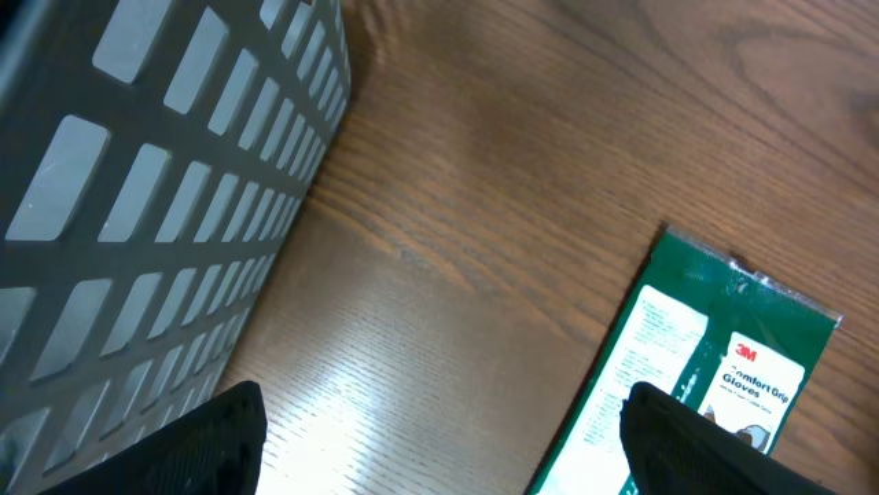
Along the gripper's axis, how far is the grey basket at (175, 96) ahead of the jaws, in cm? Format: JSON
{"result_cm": 4.4}
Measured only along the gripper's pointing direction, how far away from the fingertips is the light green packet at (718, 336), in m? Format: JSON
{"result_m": 0.184}
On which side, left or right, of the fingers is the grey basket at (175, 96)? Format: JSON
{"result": "left"}
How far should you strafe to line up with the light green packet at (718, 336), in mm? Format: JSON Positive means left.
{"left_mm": -195}
